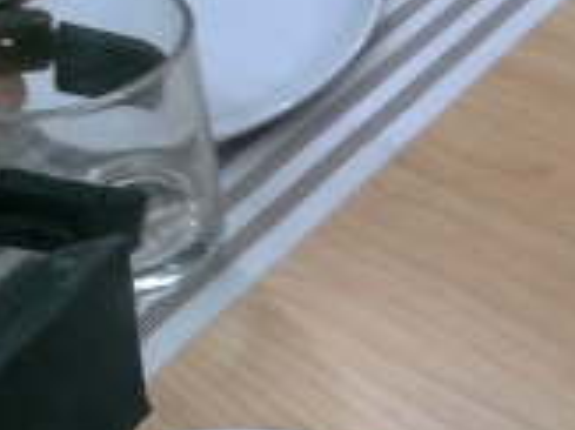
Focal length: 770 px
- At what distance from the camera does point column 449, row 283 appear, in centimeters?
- 27.4 cm
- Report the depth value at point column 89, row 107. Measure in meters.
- 0.215 m
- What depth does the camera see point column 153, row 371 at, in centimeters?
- 28.2 cm
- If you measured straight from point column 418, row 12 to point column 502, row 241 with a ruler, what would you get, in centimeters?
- 16.3 cm
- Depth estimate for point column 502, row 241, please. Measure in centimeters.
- 28.0 cm
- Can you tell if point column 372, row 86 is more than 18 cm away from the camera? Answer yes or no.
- Yes
